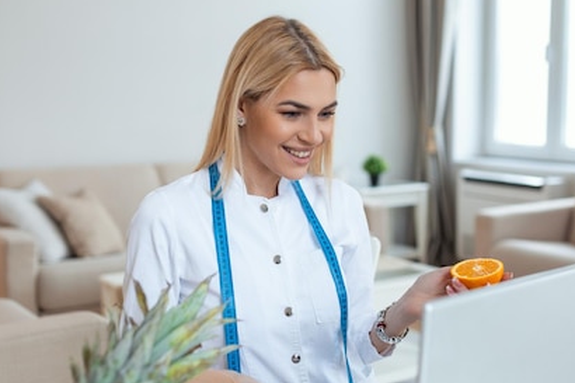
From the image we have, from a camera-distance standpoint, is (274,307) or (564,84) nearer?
(274,307)

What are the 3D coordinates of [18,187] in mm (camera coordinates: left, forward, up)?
(1418, 4299, 22)

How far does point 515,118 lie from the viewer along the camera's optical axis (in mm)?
5518

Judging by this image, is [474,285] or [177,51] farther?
[177,51]

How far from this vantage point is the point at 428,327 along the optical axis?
73 centimetres

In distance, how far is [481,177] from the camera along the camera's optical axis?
205 inches

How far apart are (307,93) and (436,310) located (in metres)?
0.76

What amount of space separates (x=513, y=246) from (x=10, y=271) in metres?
2.38

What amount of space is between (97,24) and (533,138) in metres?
2.91

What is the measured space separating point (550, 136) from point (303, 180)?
157 inches

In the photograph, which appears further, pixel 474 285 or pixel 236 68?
pixel 236 68

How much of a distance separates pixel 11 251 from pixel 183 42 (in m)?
1.80

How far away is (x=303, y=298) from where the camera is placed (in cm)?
147

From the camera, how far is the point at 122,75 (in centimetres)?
474

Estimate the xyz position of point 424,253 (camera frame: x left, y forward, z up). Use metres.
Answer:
(-0.93, 5.45, -0.42)

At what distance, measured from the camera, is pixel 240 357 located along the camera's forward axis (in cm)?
142

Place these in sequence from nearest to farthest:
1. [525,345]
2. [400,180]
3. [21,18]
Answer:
1. [525,345]
2. [21,18]
3. [400,180]

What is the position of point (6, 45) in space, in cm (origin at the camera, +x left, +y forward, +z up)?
(152, 439, 79)

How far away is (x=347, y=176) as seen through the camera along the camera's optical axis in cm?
543

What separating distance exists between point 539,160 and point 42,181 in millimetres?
3135

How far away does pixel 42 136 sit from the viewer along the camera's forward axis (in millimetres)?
4530

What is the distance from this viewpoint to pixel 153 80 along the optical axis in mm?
4841

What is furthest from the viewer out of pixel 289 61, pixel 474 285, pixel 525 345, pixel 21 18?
pixel 21 18
